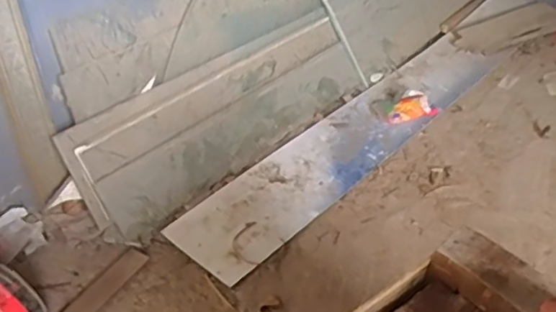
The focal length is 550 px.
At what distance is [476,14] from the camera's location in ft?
6.30

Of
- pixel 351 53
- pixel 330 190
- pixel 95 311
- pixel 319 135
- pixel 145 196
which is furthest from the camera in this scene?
pixel 351 53

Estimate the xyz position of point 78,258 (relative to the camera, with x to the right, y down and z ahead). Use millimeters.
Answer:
(-414, 213, 1142)

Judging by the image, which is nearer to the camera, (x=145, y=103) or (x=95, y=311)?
(x=95, y=311)

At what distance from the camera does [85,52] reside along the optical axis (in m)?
1.11

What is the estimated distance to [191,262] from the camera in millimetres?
1137

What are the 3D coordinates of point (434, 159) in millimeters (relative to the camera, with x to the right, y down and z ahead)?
(393, 10, 1383)

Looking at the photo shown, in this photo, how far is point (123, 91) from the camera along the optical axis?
1193 millimetres

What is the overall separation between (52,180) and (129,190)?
0.17 m

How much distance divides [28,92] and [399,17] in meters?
1.16

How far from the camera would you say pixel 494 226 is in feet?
3.97

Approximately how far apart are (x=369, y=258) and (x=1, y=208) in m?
0.77

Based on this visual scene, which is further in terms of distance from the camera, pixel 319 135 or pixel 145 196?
pixel 319 135

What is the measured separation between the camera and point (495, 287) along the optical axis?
0.53m

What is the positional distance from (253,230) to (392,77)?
2.414ft

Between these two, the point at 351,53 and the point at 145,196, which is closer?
the point at 145,196

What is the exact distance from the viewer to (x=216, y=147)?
1.30 meters

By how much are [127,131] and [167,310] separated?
0.39m

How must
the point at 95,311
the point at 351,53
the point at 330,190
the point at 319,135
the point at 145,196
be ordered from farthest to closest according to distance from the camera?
1. the point at 351,53
2. the point at 319,135
3. the point at 330,190
4. the point at 145,196
5. the point at 95,311

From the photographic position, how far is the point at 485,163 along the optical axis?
54.43 inches

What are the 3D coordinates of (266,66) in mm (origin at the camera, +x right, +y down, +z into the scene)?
(-31, -232, 1426)

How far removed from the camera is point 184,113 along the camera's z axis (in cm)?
126.4

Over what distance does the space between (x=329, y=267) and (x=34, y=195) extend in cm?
64.0
